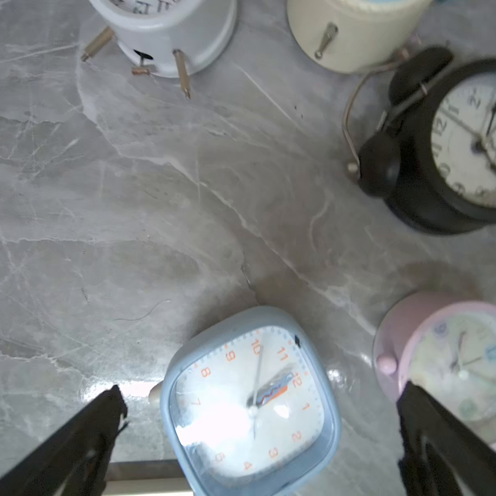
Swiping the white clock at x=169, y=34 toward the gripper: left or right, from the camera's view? Right.
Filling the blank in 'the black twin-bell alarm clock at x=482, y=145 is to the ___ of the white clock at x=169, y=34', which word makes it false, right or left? Left.
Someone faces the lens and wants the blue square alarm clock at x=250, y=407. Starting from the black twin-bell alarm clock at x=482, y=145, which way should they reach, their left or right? Right.
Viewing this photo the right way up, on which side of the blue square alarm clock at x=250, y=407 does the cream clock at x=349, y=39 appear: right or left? Right.
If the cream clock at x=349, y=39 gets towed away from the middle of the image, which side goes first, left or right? Right.
